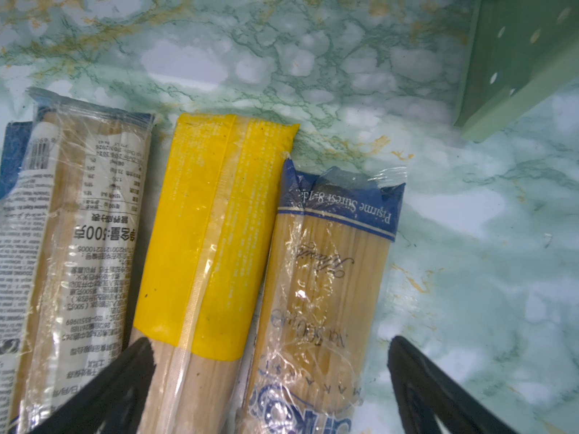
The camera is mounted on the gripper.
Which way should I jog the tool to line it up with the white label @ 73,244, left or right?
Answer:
Left, judging by the image.
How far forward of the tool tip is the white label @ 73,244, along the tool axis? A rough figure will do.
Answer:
About 0.06 m.
